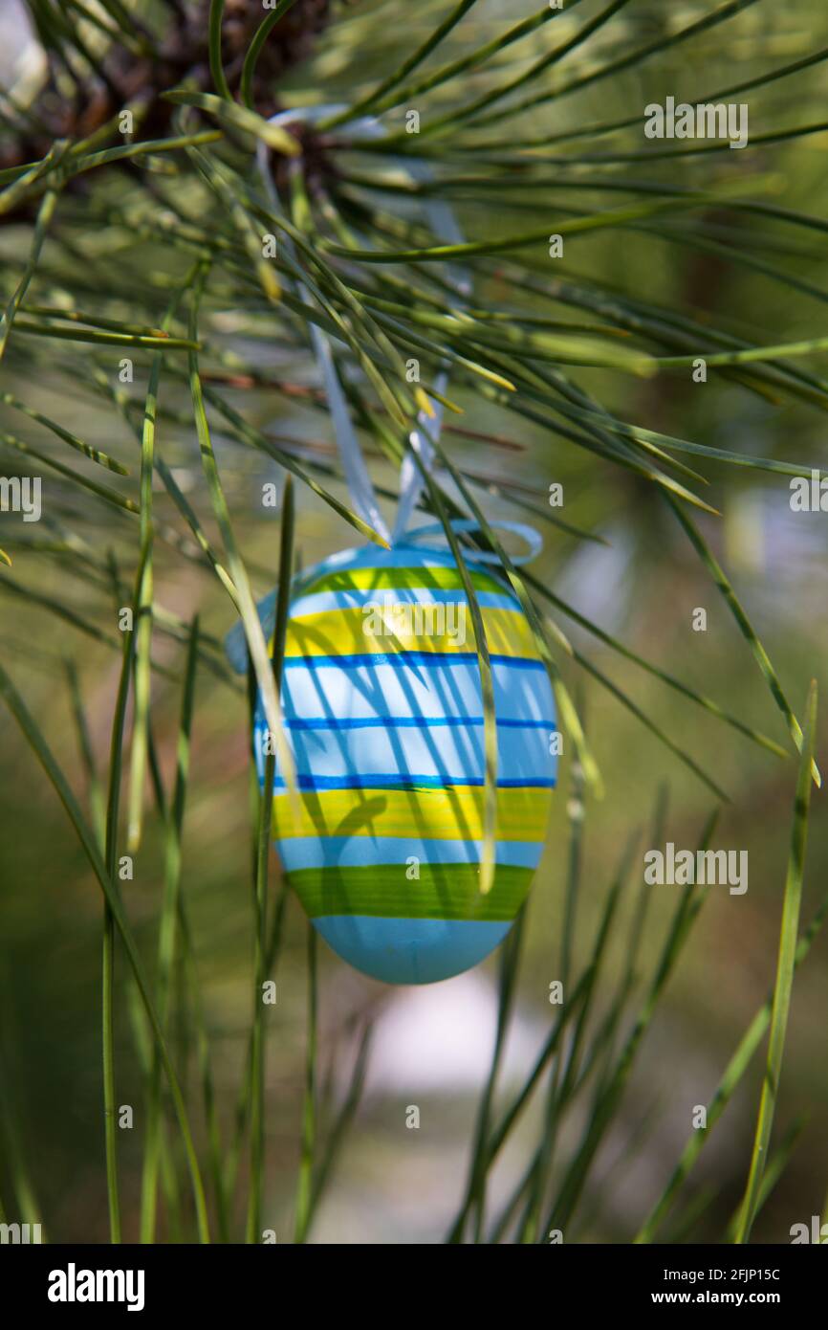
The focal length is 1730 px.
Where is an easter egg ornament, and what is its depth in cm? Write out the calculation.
Location: (405, 733)
Endpoints: (326, 108), (419, 979)
Size in the image = √((419 - 326)² + (979 - 108)²) = 876 px
Actual size ≈ 11.8 cm
Depth = focal length × actual size / size in the image = 1730 × 11.8 / 876 = 23.3 cm
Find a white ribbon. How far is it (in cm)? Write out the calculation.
Location: (324, 353)
Endpoints: (344, 109), (396, 541)
Size in the image = √((396 - 344)² + (541 - 109)²) = 435 px
Actual size ≈ 6.1 cm
Depth = focal length × actual size / size in the image = 1730 × 6.1 / 435 = 24.3 cm
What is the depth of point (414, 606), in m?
0.233
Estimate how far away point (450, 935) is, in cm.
23.6
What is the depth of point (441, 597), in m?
0.233
